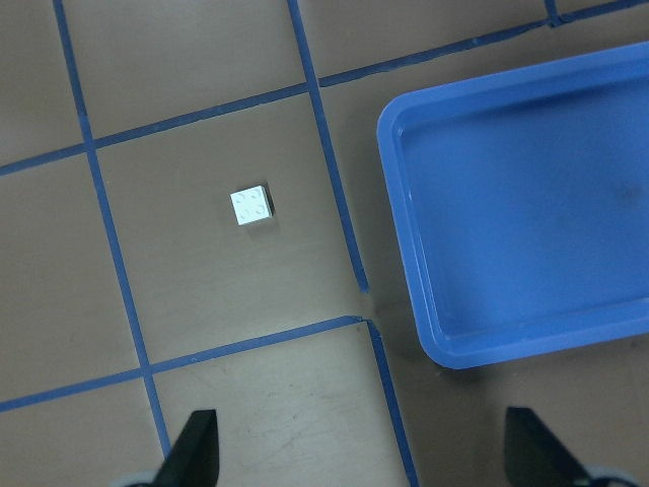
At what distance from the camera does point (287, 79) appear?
About 0.483 m.
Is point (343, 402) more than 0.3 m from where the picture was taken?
Yes.
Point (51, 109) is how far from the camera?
About 0.497 m.
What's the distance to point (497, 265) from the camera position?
About 0.469 m.
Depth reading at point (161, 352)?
About 0.493 m.
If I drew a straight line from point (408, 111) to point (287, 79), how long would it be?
About 0.130 m.
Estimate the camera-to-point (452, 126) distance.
About 0.470 m.
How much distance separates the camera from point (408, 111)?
About 0.450 m.
